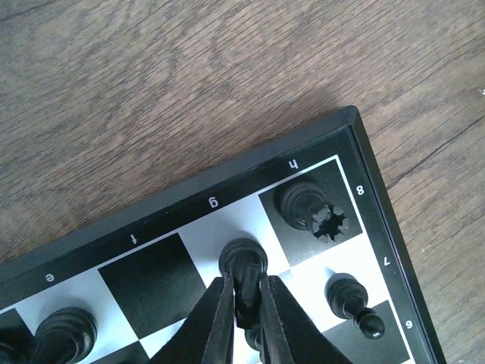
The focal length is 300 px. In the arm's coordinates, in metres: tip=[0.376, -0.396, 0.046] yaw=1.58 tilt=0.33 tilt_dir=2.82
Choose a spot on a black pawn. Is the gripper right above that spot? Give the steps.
Black pawn: pixel (347, 299)
Going straight down, the gripper lands at: (247, 292)
Gap right in the image ≈ 0.039 m
Gap up in the image ≈ -0.010 m
Image right, in the arm's axes = (cos(yaw), sin(yaw)) = (cos(1.58), sin(1.58)) = (-0.009, 1.000)
Image up, in the arm's axes = (-sin(yaw), cos(yaw)) = (-1.000, -0.009)
Move = gap right · image right + gap up · image up = 0.039 · (-0.009, 1.000) + (-0.010) · (-1.000, -0.009) = (0.010, 0.039) m
Target = tip + move = (0.376, -0.396) + (0.010, 0.039) = (0.386, -0.357) m
Distance to move = √(0.010² + 0.039²) = 0.040 m
Lined up (within 0.02 m)? 0.040 ≥ 0.02, so no
